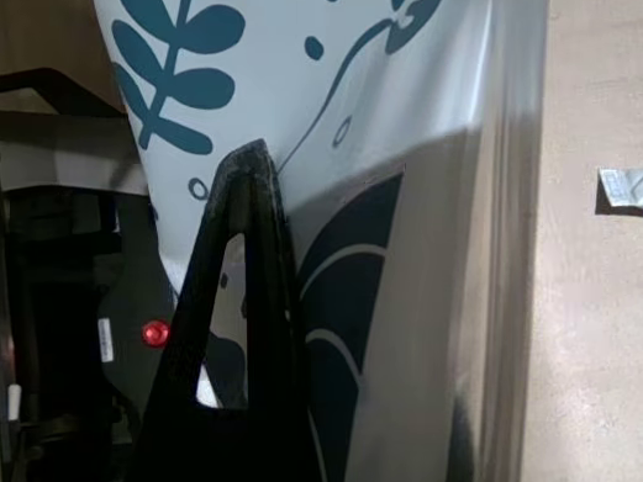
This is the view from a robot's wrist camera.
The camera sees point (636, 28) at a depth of 10.2 inches.
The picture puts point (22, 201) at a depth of 31.2 inches.
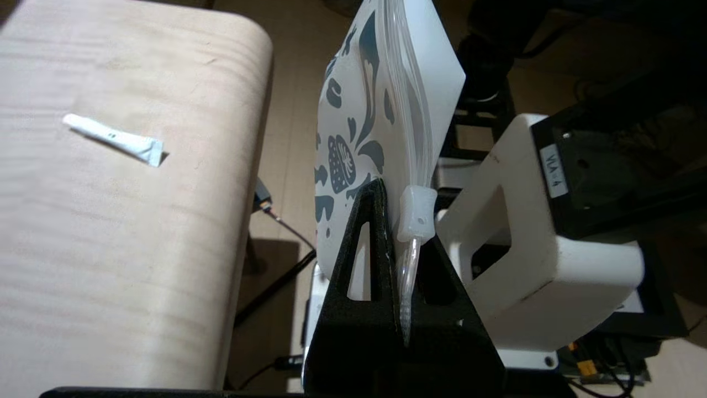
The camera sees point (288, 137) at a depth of 47.0 inches.
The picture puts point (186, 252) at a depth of 9.3 inches.
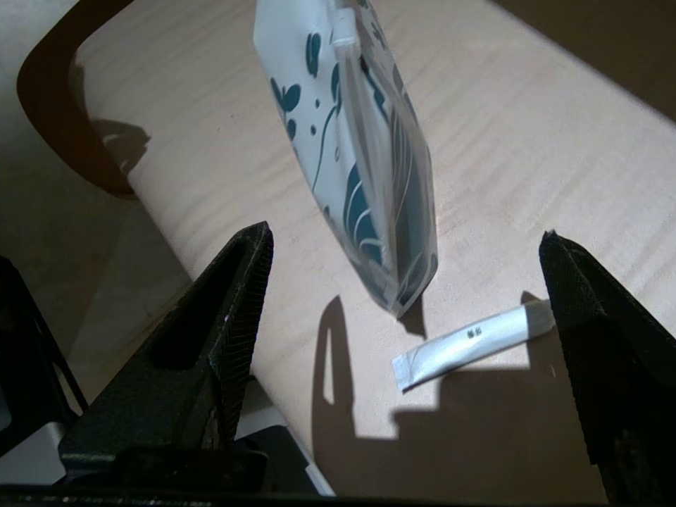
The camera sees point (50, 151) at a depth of 53.8 inches.
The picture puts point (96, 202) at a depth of 49.2 inches.
